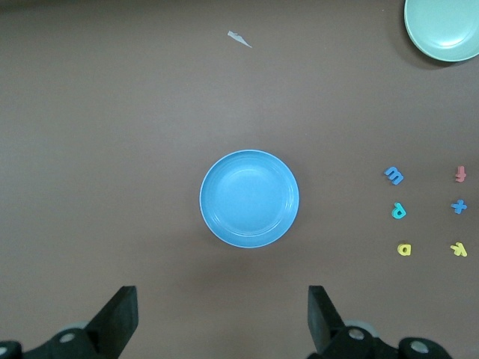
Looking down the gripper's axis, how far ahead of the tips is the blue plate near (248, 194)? 0.430 m.
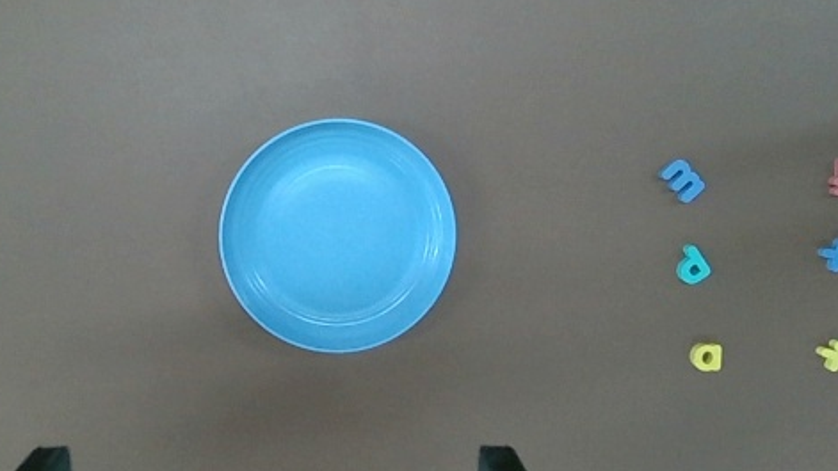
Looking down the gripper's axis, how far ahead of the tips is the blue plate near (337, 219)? 0.429 m.
